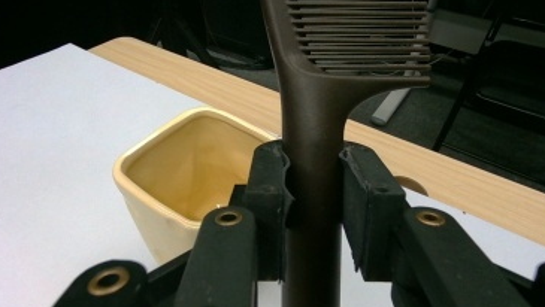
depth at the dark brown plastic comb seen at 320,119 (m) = 0.08
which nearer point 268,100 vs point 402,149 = point 402,149
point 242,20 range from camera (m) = 1.47
